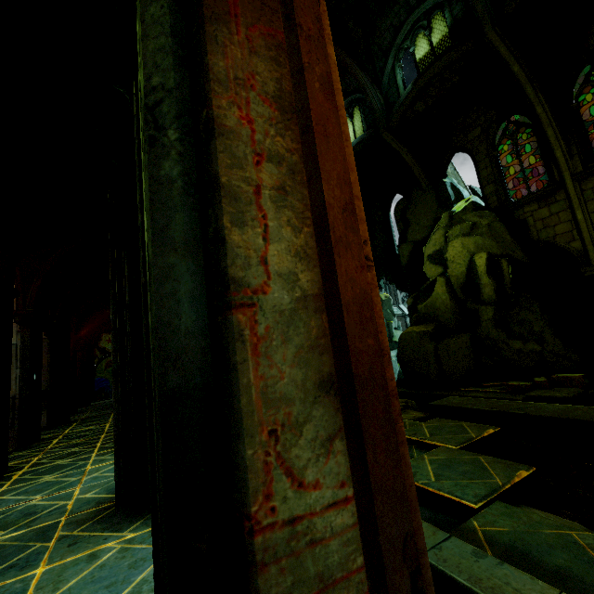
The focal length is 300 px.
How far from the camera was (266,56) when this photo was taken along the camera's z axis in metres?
0.77

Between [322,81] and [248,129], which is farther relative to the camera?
[322,81]

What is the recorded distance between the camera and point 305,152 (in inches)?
36.9

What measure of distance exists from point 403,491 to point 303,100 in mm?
1204

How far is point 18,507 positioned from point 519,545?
5.18 meters

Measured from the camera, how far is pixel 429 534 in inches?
73.9

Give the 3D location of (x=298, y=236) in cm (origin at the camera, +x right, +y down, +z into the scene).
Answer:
(0, -14, 69)

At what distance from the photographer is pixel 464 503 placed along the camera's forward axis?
2.76 m

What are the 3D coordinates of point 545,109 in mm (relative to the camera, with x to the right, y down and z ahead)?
(10626, -8044, 12711)

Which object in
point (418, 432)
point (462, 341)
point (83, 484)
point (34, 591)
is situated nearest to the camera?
point (34, 591)

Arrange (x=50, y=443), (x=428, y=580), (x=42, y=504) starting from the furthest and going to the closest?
(x=50, y=443)
(x=42, y=504)
(x=428, y=580)

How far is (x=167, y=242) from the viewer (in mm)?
729

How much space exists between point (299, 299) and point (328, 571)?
1.70 feet

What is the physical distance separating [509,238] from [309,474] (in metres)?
16.6

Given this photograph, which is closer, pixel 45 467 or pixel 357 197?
pixel 357 197

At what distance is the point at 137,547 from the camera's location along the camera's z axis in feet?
7.91

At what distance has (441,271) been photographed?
15.2 metres

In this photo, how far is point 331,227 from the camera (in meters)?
0.89

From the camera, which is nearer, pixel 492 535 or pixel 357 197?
pixel 357 197

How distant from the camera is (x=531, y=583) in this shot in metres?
1.43

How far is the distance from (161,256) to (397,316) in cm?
3868

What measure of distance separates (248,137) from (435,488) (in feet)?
12.0

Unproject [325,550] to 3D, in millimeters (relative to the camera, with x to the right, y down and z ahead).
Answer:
(53, 479, 561)
